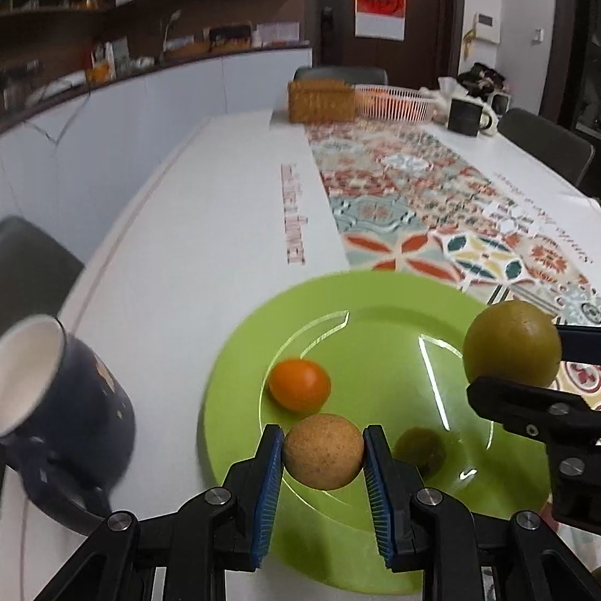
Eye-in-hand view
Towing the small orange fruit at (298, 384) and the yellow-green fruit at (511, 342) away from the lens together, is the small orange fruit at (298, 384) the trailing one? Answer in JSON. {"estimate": "no"}
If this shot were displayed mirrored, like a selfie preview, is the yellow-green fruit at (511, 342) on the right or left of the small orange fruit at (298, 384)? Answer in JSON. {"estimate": "left"}
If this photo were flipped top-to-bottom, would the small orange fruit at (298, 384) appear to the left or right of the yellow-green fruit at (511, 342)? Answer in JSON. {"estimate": "left"}
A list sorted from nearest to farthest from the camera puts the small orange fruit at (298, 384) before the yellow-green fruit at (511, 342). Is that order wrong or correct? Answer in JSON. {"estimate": "wrong"}
